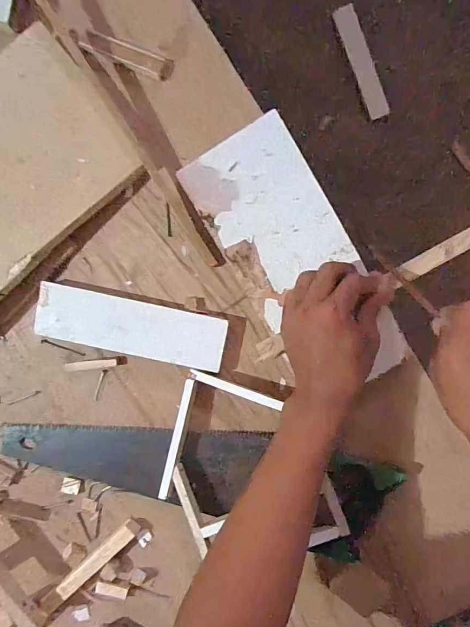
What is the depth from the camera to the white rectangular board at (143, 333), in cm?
43.7
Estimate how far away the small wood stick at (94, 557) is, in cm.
47.0
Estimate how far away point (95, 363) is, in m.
0.446
